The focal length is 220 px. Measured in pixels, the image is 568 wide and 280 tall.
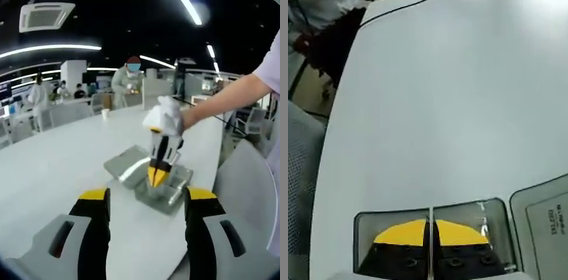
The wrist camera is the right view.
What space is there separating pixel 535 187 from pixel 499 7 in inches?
17.15

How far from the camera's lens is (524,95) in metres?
0.256

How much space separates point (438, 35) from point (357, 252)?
363mm

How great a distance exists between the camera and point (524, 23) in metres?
0.360

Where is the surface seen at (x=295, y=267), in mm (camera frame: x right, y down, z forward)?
(-155, 155, 187)

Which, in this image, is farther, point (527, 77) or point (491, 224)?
point (527, 77)

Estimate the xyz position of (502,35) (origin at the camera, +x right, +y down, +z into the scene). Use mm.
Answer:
(136, -187, 340)

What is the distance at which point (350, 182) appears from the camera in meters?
0.224

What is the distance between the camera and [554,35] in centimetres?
32.8

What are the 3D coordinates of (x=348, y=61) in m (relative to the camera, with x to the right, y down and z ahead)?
(-0.149, -0.144, 0.361)

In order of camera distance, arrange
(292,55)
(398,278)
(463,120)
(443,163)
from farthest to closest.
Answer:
(292,55)
(463,120)
(443,163)
(398,278)

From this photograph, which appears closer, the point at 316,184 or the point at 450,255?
the point at 450,255

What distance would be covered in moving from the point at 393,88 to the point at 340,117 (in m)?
0.086

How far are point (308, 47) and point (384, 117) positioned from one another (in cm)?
103.1

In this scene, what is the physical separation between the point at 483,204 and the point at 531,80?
0.204 m

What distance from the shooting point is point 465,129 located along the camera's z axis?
0.789 ft

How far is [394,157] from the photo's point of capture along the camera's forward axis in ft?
0.769

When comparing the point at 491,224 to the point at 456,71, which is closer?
the point at 491,224

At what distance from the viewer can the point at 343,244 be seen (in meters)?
0.186

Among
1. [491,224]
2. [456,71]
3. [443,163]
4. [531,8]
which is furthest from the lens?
[531,8]

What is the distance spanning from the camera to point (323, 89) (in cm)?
148.2

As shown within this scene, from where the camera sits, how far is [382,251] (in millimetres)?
78

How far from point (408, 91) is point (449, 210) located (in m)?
0.185
